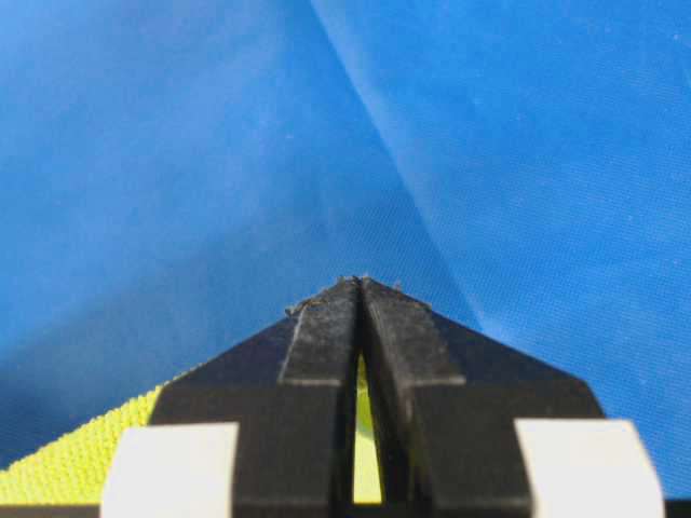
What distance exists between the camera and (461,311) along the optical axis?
0.908 feet

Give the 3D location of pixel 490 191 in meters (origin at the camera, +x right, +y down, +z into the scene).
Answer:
(0.062, -0.032, 0.290)

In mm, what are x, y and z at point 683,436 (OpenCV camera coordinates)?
(128, 63, 262)

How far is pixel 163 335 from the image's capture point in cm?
27.7

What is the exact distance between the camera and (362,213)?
0.29 metres

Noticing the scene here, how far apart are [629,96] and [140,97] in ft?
0.69

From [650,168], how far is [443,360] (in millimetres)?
231

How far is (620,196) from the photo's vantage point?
0.944 ft

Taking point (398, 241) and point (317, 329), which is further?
point (398, 241)

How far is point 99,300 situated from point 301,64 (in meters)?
0.13

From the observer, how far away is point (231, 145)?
0.30 m

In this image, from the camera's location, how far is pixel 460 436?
77 millimetres

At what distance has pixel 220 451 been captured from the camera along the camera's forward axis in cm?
7.6

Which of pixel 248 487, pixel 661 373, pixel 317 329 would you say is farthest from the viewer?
pixel 661 373

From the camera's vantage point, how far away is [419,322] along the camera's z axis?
117mm

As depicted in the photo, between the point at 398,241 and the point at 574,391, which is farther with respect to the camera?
the point at 398,241

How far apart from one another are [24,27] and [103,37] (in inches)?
1.46

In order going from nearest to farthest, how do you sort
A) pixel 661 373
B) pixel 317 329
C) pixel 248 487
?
pixel 248 487 → pixel 317 329 → pixel 661 373

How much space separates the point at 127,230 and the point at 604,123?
8.05 inches

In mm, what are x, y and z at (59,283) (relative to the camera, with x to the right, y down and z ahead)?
(-114, 6, 284)

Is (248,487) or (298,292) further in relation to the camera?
(298,292)

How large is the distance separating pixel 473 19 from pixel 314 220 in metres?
0.12

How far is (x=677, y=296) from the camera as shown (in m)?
0.28
